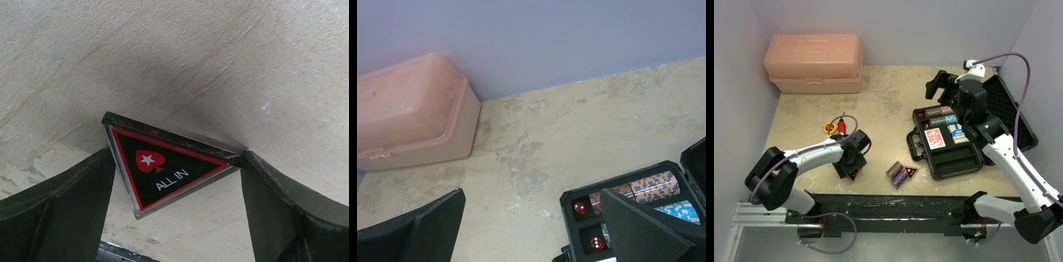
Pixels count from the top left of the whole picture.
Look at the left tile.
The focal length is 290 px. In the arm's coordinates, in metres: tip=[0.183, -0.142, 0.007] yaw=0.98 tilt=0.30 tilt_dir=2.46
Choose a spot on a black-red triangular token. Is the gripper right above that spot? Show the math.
Black-red triangular token: at (170, 172)
Where the gripper would land: (177, 155)
Error right in the picture ≈ -0.004 m
Error up in the picture ≈ -0.007 m
Picture right, in the arm's axes = (cos(yaw), sin(yaw)) = (cos(0.98), sin(0.98)) = (0.557, 0.830)
Picture up, in the arm's axes = (-sin(yaw), cos(yaw)) = (-0.830, 0.557)
Move = error right · picture right + error up · picture up = -0.004 · (0.557, 0.830) + (-0.007) · (-0.830, 0.557) = (0.004, -0.007) m
New position = tip + move = (0.183, -0.142) + (0.004, -0.007) = (0.187, -0.149) m
Distance to move = √(0.004² + (-0.007)²) = 0.008 m
Lined up (within 0.02 m)? 0.008 < 0.02, so yes
